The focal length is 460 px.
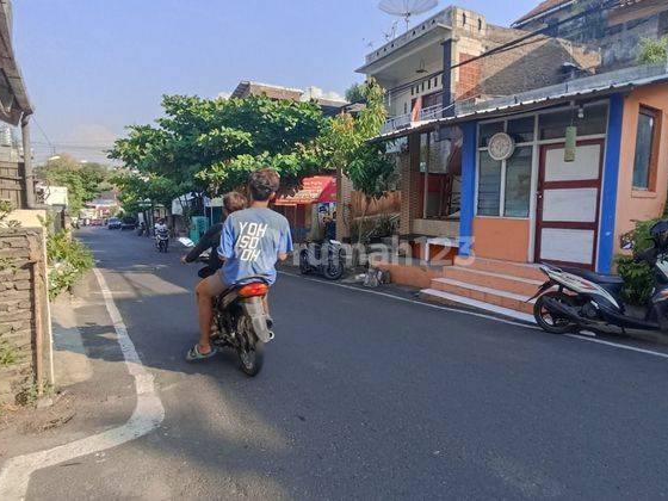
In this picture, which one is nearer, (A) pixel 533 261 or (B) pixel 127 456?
(B) pixel 127 456

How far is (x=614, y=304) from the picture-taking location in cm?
574

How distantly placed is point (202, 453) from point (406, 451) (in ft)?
4.38

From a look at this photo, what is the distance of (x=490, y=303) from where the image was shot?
7.75m

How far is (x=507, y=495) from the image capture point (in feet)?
8.24

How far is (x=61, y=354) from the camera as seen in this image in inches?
205

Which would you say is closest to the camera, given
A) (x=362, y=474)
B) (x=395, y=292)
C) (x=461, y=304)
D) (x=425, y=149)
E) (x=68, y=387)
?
(x=362, y=474)

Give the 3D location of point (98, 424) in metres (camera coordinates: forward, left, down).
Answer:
(3.55, 1.75, 1.29)

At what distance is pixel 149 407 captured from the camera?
385 cm

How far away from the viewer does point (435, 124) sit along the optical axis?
966cm

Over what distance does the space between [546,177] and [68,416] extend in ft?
26.1

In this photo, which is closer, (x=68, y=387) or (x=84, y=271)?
(x=68, y=387)

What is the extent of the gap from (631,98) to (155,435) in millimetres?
8098

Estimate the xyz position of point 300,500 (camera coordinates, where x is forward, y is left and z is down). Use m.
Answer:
(2.54, 0.18, 1.36)

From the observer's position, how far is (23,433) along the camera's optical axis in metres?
3.38

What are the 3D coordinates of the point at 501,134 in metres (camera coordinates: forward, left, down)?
(8.85, -3.29, -2.28)

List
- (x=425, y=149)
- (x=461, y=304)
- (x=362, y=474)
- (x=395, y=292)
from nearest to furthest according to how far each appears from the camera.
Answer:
(x=362, y=474)
(x=461, y=304)
(x=395, y=292)
(x=425, y=149)

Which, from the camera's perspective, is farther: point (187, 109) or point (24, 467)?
point (187, 109)

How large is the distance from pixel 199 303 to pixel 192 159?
13463mm

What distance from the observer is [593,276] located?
593 cm

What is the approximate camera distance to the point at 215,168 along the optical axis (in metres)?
15.6

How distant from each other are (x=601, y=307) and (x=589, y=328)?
18.5 inches

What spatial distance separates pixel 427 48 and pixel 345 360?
15.6 metres
